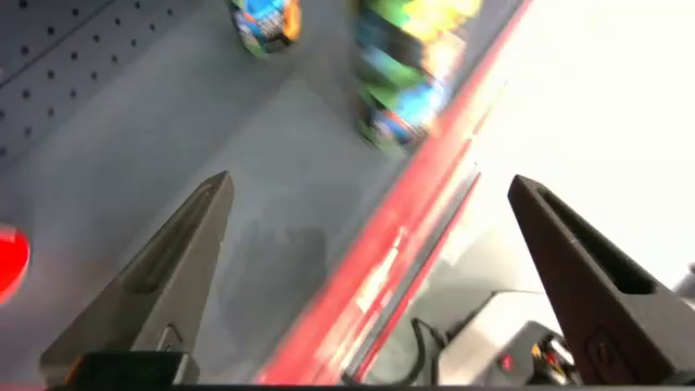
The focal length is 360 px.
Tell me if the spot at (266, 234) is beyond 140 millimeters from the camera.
Yes.
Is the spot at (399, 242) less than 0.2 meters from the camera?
No.
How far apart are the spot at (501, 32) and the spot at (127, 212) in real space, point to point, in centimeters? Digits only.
36.4
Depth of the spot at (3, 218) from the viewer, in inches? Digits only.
11.7
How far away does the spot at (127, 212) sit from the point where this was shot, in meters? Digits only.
0.287
